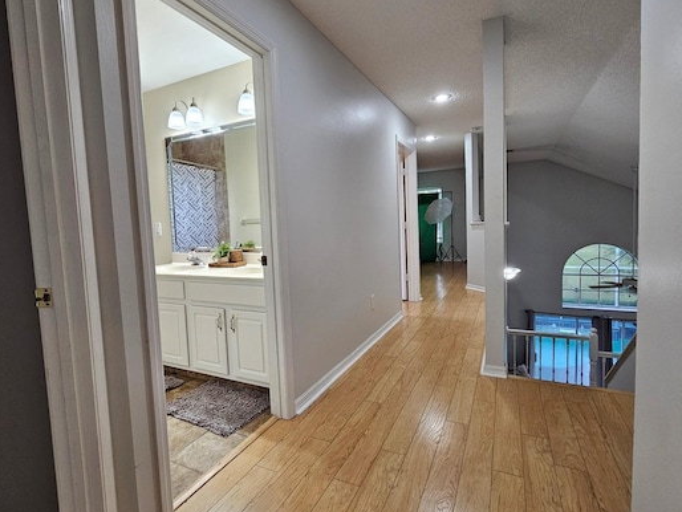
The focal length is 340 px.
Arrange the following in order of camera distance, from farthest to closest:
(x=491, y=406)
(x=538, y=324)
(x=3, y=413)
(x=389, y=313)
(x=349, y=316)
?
(x=538, y=324) > (x=389, y=313) > (x=349, y=316) > (x=491, y=406) > (x=3, y=413)

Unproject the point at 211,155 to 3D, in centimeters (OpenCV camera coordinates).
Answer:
(-111, -86, 290)

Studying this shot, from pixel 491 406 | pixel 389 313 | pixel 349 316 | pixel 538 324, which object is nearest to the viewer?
pixel 491 406

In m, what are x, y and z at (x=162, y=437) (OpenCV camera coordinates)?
(-0.65, 0.65, 1.22)

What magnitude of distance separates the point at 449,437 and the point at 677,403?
1.10 m

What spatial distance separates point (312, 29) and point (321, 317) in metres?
1.89

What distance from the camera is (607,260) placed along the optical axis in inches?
318

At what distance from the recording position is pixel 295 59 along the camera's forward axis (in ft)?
6.66

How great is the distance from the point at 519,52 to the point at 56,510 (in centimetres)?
386

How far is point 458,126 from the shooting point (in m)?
5.05

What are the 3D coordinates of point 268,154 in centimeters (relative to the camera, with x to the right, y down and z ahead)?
(-39, -55, 183)

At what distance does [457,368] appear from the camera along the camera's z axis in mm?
2649

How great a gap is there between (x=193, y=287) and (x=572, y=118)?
17.8 ft

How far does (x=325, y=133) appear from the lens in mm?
2368

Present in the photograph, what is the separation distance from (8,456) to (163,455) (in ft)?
1.44

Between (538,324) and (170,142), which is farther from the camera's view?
(538,324)

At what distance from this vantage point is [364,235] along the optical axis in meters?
3.05

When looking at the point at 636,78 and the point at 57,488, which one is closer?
the point at 57,488

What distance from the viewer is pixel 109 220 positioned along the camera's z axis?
1.05 metres

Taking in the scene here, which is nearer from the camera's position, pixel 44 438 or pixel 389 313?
pixel 44 438

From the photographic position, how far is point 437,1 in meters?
2.05

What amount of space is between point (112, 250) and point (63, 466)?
0.68 metres

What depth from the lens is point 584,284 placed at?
27.4ft
